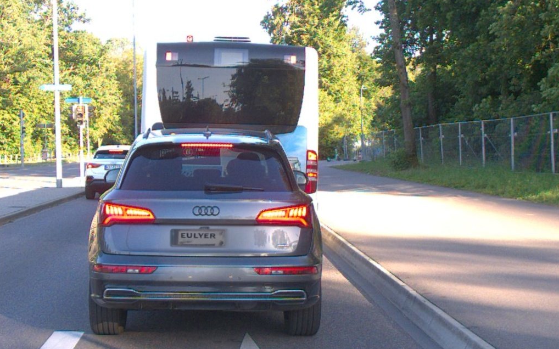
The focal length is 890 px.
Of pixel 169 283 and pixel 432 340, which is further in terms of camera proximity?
pixel 432 340

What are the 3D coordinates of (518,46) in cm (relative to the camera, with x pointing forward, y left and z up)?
(3395, -902, 463)

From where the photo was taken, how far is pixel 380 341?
23.6ft

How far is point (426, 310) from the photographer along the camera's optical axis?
7.95 m

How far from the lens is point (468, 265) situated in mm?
10139

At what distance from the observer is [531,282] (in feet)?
29.0

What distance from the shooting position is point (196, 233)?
257 inches

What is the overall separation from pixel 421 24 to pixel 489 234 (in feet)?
109

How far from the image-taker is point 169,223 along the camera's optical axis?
652 cm

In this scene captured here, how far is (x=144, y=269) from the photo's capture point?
6.46 metres

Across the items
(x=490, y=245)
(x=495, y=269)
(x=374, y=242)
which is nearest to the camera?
(x=495, y=269)

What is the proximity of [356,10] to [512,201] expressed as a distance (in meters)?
26.3

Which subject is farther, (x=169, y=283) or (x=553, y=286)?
(x=553, y=286)

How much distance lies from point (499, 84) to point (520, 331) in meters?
33.1

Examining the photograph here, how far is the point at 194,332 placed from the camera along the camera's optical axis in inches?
256

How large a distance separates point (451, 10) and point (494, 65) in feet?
17.0

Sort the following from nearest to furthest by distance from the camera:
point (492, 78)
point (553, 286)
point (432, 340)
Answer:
point (432, 340) < point (553, 286) < point (492, 78)

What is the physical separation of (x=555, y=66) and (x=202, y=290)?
2428 centimetres

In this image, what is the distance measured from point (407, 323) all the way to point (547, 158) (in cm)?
2349

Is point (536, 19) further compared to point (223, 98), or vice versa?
point (536, 19)

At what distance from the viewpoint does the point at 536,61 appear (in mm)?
37027

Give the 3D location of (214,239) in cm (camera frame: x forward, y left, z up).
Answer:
(655, 48, -46)

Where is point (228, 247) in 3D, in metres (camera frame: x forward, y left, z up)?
(6.53, 0.38, -0.51)
